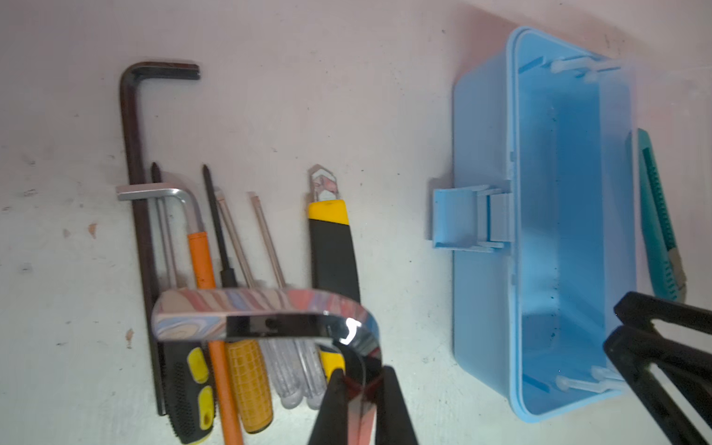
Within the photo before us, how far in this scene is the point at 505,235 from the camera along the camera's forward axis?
0.713 feet

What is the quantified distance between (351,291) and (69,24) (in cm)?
23.2

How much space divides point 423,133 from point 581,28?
273 millimetres

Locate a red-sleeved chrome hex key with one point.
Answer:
(263, 319)

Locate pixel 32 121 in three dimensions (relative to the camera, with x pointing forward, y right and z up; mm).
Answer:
(173, -181, 53)

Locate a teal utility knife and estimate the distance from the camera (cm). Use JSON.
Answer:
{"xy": [660, 216], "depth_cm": 27.0}

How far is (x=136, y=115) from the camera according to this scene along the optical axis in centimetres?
18.8

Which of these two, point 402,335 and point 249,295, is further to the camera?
point 402,335

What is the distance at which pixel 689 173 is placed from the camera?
0.465m

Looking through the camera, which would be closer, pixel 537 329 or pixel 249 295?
pixel 249 295

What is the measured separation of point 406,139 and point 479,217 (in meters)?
0.087

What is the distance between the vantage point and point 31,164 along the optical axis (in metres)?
0.173

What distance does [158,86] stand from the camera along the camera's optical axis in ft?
0.645

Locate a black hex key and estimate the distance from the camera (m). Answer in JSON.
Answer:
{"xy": [132, 154], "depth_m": 0.185}

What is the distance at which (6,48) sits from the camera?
168 millimetres

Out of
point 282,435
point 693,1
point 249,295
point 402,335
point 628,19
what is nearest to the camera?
point 249,295

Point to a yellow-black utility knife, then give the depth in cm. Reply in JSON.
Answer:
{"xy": [333, 246], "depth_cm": 22.7}

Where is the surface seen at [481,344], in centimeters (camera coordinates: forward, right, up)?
(24.4, 9.7, -8.8)

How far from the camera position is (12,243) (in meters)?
0.169

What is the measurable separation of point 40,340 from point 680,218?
0.701 meters

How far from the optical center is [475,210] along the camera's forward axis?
0.243m
